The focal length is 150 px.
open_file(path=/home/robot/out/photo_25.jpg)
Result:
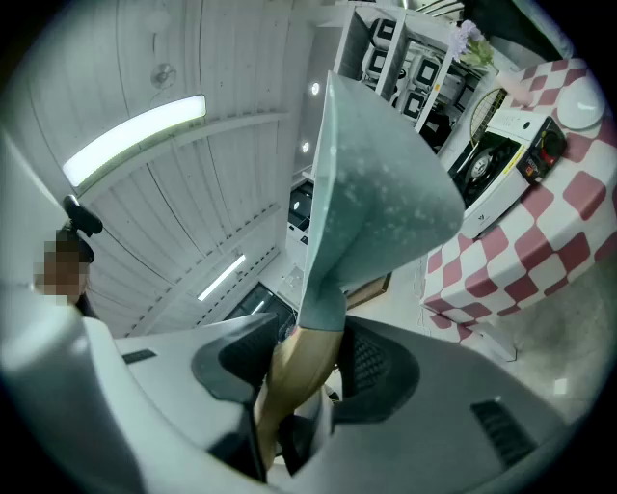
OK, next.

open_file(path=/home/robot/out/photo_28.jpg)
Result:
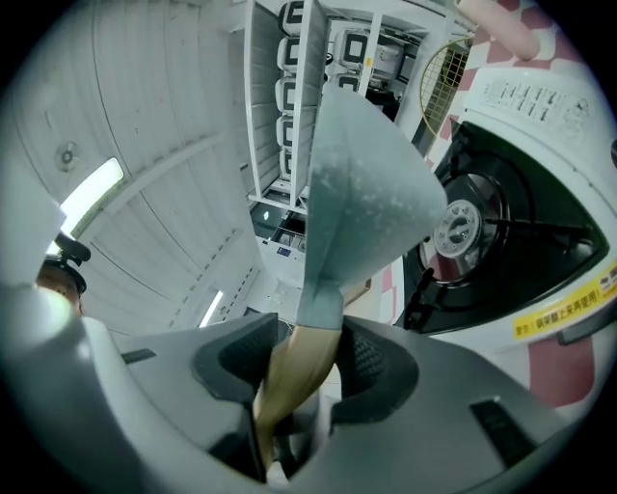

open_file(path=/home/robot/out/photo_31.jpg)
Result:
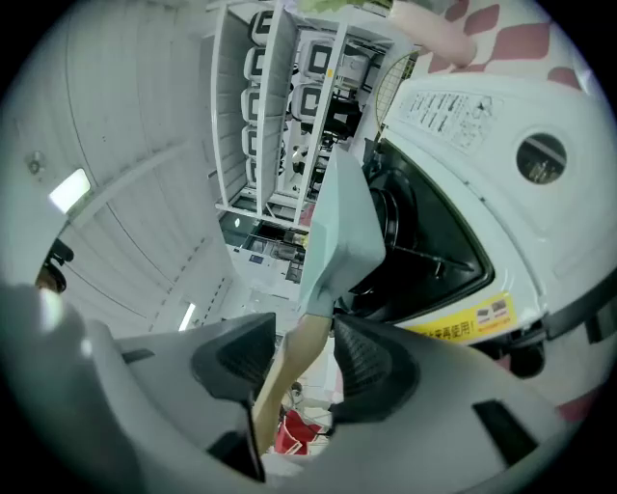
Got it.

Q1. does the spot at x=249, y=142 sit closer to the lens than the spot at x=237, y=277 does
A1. Yes.

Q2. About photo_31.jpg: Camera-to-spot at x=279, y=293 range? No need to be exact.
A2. 418 centimeters.

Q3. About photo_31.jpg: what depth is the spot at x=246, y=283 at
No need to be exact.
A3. 422 centimeters.

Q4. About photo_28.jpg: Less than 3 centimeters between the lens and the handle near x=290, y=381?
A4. No.

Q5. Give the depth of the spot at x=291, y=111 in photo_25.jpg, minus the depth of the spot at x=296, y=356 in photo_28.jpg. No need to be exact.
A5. 164 centimeters.

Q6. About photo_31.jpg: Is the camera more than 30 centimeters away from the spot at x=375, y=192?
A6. No.

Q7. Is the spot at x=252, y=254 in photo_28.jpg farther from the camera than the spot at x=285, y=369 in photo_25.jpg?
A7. Yes.

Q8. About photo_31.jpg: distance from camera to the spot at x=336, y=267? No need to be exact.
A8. 10 centimeters.

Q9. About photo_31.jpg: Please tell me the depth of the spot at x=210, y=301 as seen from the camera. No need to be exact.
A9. 341 centimeters.

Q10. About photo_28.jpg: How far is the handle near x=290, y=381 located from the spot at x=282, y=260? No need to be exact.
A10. 477 centimeters.

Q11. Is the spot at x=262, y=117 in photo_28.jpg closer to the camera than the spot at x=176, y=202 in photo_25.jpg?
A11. Yes.

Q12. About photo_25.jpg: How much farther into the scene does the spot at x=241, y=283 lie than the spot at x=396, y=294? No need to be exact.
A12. 210 centimeters.

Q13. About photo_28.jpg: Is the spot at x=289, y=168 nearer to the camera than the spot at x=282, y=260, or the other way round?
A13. The spot at x=289, y=168.

